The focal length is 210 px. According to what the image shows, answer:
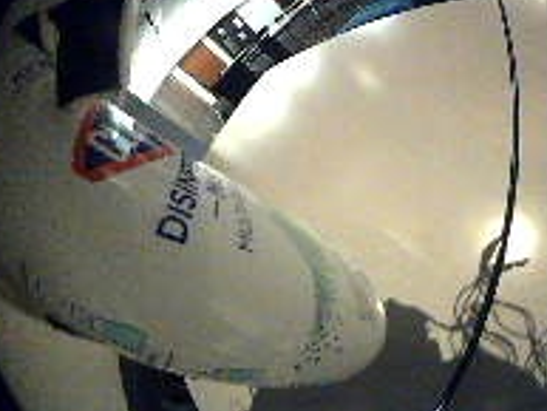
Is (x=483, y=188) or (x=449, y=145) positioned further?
(x=449, y=145)

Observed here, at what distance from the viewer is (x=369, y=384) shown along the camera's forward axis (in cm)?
11.0

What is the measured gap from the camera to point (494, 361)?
59 mm

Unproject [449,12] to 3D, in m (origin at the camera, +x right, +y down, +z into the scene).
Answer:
(0.289, -0.373, 0.205)

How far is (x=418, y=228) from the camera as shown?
0.435 feet

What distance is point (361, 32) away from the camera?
40.6cm

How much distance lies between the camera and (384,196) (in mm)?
168

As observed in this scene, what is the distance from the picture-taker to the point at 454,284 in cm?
9.7

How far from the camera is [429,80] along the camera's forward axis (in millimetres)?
181

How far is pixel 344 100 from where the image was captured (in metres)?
0.293

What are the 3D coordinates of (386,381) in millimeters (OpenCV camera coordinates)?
(64, 121, 103)

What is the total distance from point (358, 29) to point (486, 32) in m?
0.385

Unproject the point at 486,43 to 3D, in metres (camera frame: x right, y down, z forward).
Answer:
(0.249, -0.215, 0.130)

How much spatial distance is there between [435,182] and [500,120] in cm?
8.8

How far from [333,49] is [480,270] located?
1.938ft

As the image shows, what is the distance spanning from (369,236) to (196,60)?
5.654m

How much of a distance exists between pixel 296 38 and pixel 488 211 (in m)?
4.178

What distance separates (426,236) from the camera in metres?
0.125

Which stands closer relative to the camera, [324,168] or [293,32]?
[324,168]

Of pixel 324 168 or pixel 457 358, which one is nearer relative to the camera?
pixel 457 358

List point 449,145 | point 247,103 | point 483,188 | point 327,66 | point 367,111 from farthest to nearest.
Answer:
point 247,103, point 327,66, point 367,111, point 449,145, point 483,188

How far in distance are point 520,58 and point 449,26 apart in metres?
0.162

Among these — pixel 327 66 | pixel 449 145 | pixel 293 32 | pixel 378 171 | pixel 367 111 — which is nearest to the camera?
pixel 449 145
